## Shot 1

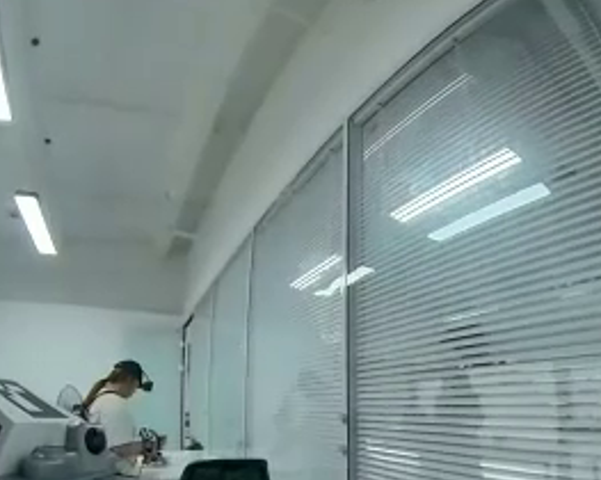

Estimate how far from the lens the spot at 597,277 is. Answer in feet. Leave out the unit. 1.7
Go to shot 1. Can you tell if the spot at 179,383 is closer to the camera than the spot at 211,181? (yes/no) no
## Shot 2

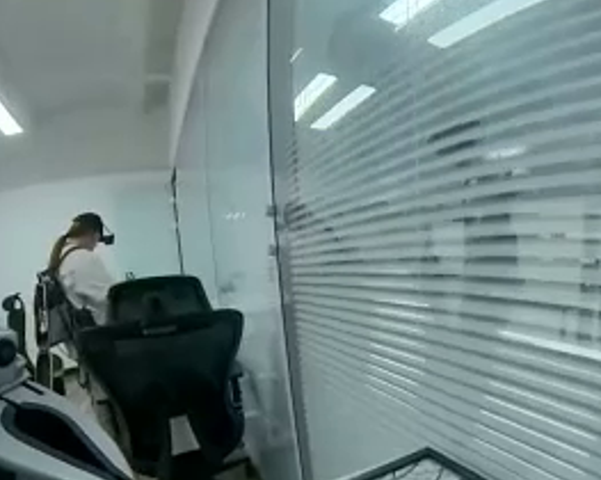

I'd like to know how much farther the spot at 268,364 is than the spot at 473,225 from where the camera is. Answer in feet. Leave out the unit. 2.5
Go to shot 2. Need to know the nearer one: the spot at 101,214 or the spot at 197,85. spot at 197,85
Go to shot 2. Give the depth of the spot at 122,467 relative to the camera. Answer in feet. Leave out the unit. 0.6
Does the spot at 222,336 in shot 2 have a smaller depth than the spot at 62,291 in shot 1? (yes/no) yes
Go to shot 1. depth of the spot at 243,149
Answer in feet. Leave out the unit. 10.5
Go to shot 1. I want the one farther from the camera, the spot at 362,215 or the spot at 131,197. spot at 131,197
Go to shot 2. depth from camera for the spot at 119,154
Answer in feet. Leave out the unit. 15.6
